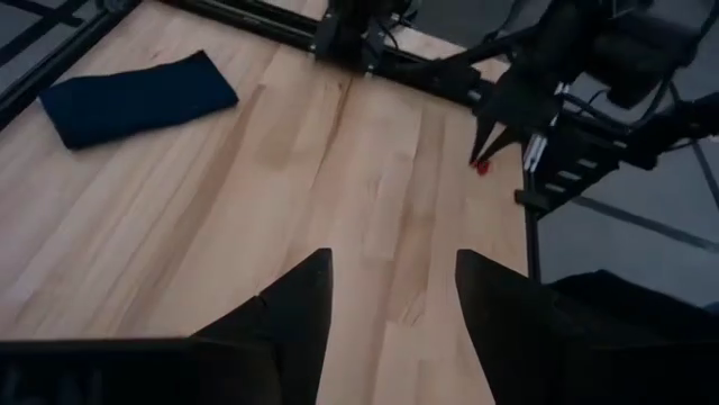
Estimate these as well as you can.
<question>Which is farther away in this picture, the spot at (318, 47) or the spot at (207, 322)?</question>
<answer>the spot at (318, 47)</answer>
<question>What is the Euclidean distance between the spot at (145, 30) and the spot at (185, 144)? No need to be exact.</question>
<answer>10 inches</answer>
<question>From the camera, how far is the spot at (145, 30)? No need to be exact.</question>
<answer>24 inches</answer>
<question>Measure how far the spot at (318, 47) and the spot at (389, 113) are from each other. No need to be exact.</question>
<answer>7 inches</answer>
<question>the depth at the spot at (163, 275)? No need to be exact.</question>
<answer>16 inches</answer>
<question>Length of the straight line joining the spot at (163, 275) and the spot at (376, 131)? No need to be exact.</question>
<answer>15 inches</answer>
<question>Out of the spot at (389, 113) and the spot at (185, 144), which is closer in?</question>
<answer>the spot at (185, 144)</answer>
